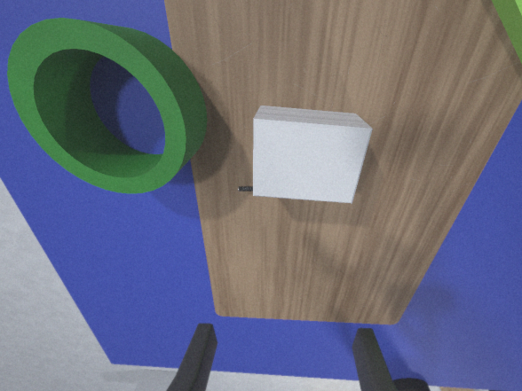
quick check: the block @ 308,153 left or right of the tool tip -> Confirmed: right.
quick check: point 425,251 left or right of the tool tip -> Confirmed: right.
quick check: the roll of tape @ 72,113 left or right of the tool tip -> Confirmed: left.
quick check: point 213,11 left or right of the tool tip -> Confirmed: left.
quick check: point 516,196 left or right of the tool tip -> Confirmed: right.
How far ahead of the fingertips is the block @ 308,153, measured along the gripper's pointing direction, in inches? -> 3.6 in.
